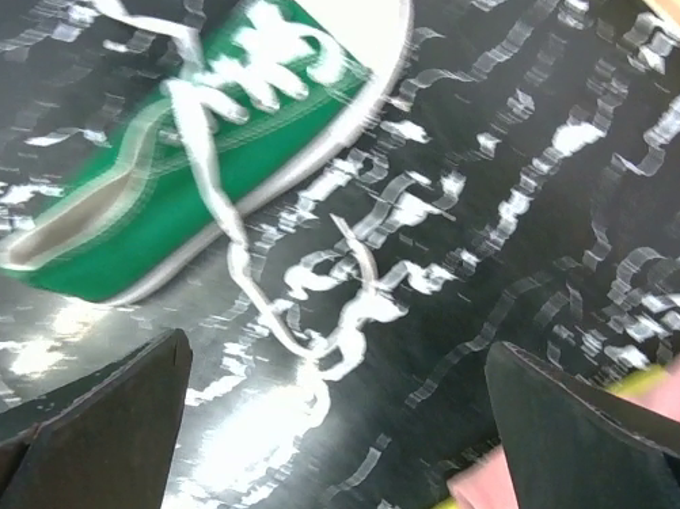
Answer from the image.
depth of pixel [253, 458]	310 millimetres
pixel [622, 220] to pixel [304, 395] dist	218 millimetres
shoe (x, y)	[220, 121]
